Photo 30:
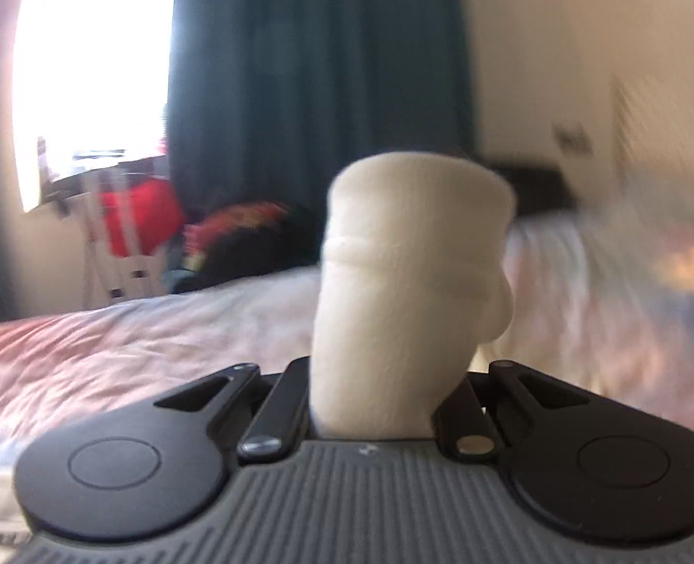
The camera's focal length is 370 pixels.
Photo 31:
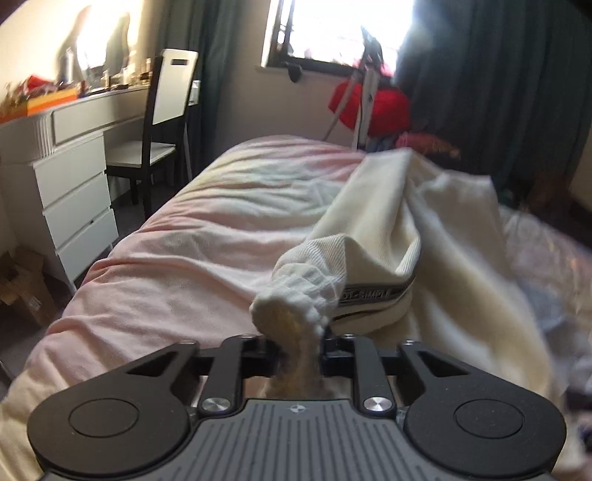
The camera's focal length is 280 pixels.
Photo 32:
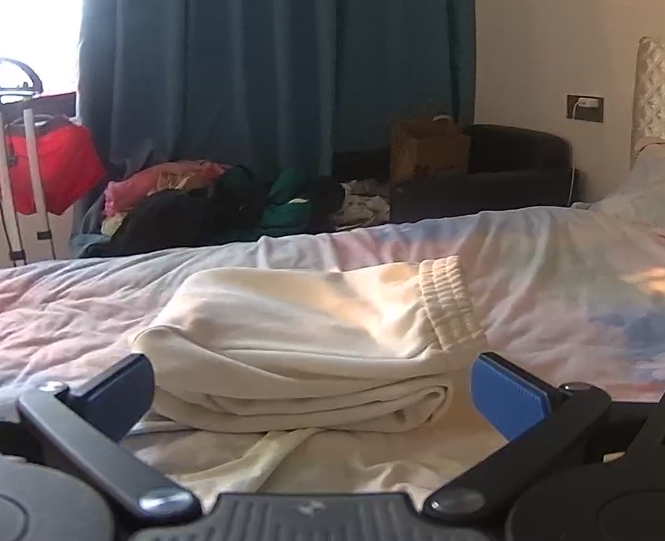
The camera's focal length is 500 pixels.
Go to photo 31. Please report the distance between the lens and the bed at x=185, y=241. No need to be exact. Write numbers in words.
twenty-eight centimetres
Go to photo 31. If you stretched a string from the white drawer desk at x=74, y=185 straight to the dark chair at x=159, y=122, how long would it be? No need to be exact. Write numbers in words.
fifty-four centimetres
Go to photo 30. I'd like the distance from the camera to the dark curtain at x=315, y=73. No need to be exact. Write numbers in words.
one hundred forty-three centimetres
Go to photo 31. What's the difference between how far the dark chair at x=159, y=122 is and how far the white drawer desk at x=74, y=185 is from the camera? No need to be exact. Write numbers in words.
thirty-three centimetres
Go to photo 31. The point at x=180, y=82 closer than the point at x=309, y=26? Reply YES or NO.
YES
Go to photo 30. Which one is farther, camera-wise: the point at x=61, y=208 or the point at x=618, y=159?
the point at x=61, y=208
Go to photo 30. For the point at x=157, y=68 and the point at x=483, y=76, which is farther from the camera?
the point at x=483, y=76
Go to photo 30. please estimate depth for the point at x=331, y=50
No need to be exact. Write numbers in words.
one hundred forty-two centimetres
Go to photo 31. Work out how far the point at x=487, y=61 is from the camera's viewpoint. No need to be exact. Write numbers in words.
one hundred six centimetres
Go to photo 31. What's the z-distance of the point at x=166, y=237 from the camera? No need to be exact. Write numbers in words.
twenty-eight centimetres
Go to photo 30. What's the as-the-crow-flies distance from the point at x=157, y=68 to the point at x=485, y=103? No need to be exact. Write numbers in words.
one hundred sixty-eight centimetres
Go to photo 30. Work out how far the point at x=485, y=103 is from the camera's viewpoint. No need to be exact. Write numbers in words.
one hundred sixty-three centimetres
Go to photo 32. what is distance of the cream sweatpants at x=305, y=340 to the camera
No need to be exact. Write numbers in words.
forty-four centimetres
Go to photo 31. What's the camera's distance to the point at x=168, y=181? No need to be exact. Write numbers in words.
one hundred eighty-one centimetres
